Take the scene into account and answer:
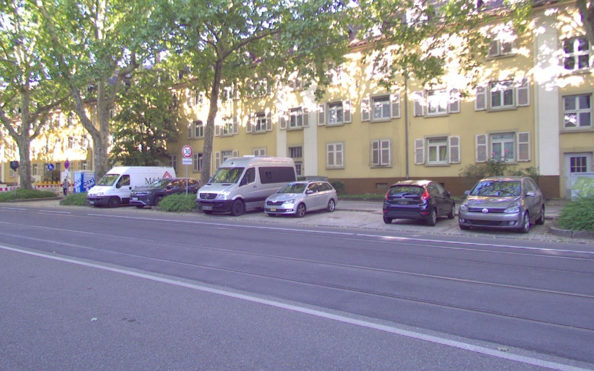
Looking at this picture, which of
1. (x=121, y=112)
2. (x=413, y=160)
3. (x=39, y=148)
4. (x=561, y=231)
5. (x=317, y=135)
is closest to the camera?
(x=561, y=231)

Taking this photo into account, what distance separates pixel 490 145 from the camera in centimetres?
2555

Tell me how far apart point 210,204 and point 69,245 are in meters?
9.01

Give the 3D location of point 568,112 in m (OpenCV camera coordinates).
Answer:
(13.84, -3.70, 23.65)

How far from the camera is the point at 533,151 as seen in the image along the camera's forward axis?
2444 cm

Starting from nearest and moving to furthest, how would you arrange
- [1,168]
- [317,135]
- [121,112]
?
[317,135] < [121,112] < [1,168]

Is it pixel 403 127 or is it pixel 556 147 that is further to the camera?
pixel 403 127

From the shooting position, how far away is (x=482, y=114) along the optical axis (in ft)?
84.3

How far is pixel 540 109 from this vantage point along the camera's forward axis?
24102mm

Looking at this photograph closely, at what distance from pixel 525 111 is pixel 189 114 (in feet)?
86.4

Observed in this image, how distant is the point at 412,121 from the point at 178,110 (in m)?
21.9

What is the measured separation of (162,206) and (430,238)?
1394cm

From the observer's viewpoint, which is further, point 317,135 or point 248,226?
point 317,135

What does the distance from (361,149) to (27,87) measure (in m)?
26.8

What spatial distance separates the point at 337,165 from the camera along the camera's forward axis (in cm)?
3059

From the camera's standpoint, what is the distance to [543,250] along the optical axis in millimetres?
9009

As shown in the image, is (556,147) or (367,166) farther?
(367,166)

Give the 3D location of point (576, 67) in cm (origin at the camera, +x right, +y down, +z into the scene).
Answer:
(1414, -589, 2338)

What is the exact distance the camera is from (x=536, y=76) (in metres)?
24.3

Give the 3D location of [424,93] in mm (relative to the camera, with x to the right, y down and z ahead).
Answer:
(7820, -5578, 27372)

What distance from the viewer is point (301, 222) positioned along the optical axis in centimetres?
1631

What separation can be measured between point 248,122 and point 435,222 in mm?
22704

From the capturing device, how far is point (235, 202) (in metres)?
18.2
